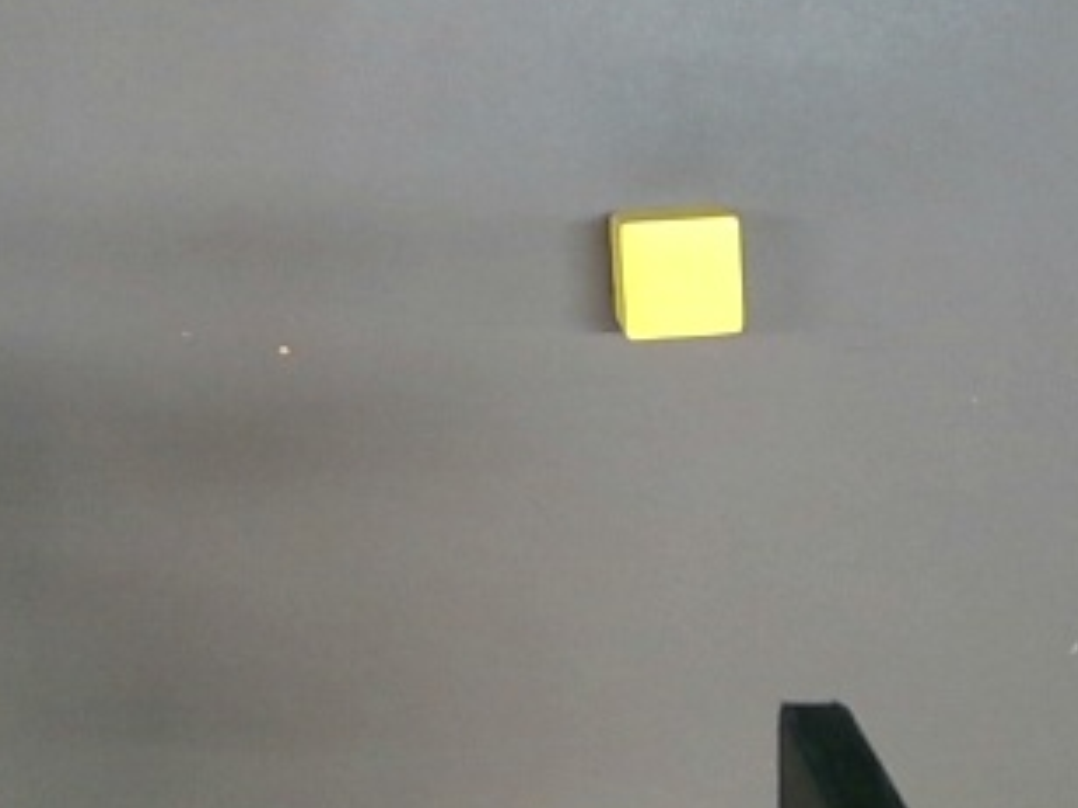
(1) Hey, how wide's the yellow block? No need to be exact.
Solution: The span of the yellow block from edge to edge is 52 millimeters.
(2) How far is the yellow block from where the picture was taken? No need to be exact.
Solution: The yellow block appears at a camera distance of 559 millimeters.
